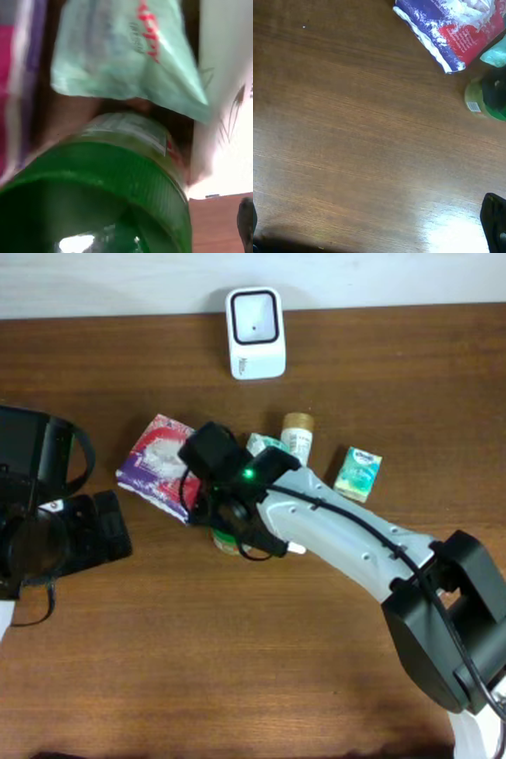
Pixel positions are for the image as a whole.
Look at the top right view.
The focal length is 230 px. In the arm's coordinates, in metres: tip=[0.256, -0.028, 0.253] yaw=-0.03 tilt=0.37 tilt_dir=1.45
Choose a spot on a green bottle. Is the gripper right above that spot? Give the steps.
Green bottle: pixel (487, 99)
Where the gripper would land: (363, 134)
Offset right in the picture ≈ 0.132 m
Offset up in the picture ≈ 0.052 m
Picture right, in the arm's axes = (cos(yaw), sin(yaw)) = (cos(-0.03), sin(-0.03)) = (1.000, -0.030)
Picture up, in the arm's axes = (-sin(yaw), cos(yaw)) = (0.030, 1.000)
Move = offset right * picture right + offset up * picture up = 0.132 * (1.000, -0.030) + 0.052 * (0.030, 1.000) = (0.134, 0.048) m
Target = tip + move = (0.256, -0.028) + (0.134, 0.048) = (0.390, 0.020) m
Distance to move = sqrt(0.134^2 + 0.048^2) = 0.142 m
Lined up (within 0.02 m)? 0.142 >= 0.02, so no
